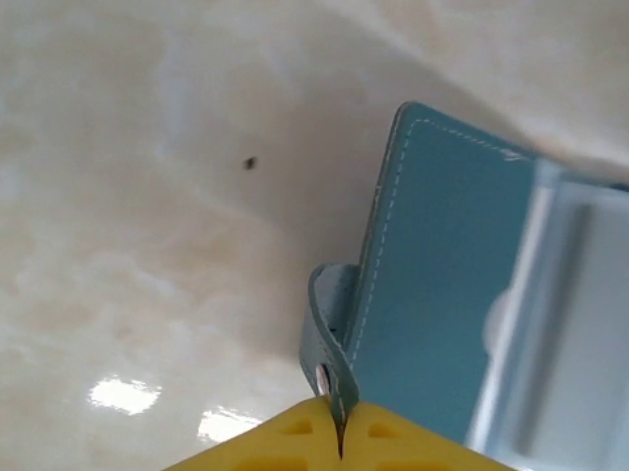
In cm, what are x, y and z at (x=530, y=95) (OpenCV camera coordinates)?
(7.3, -4.7, 17.1)

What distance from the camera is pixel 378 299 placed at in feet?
0.412

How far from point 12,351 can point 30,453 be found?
0.113 feet

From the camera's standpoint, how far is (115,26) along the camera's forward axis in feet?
0.533

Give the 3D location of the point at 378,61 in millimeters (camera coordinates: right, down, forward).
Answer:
(21, -56, 167)

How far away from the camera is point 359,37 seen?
16.7 centimetres

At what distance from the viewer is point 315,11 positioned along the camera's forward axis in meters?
0.165

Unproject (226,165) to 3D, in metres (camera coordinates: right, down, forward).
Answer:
(-0.028, -0.022, 0.168)

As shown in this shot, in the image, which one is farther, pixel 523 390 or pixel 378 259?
pixel 523 390

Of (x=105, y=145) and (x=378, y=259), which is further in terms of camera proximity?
(x=105, y=145)

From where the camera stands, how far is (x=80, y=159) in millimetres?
165

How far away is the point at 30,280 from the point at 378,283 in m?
0.114

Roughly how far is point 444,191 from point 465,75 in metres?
0.061

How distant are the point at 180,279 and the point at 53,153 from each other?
56mm

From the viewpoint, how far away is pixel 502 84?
0.558ft

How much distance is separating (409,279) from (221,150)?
0.251ft

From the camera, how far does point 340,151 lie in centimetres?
16.9

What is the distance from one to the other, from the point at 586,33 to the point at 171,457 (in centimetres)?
19.9

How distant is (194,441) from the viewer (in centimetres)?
17.4

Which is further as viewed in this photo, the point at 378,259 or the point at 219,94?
the point at 219,94

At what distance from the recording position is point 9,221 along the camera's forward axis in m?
0.165
